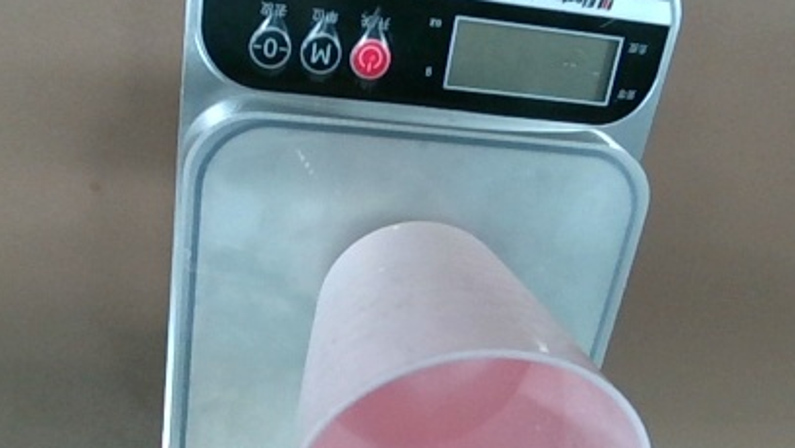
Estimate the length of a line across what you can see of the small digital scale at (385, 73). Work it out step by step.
True size ~ 14.4 cm
Edge pixels: (177, 208), (636, 239)
Size in the image = sqrt((636 - 177)**2 + (239 - 208)**2) = 460 px
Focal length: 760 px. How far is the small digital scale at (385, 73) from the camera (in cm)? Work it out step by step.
Distance from the camera = focal length * true size / size in the image = 760 * 14.4 / 460 = 23.8 cm
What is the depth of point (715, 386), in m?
0.318
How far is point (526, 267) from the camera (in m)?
0.241
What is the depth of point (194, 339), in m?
0.235
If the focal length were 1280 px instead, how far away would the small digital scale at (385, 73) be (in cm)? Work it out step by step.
Distance from the camera = focal length * true size / size in the image = 1280 * 14.4 / 460 = 40.1 cm
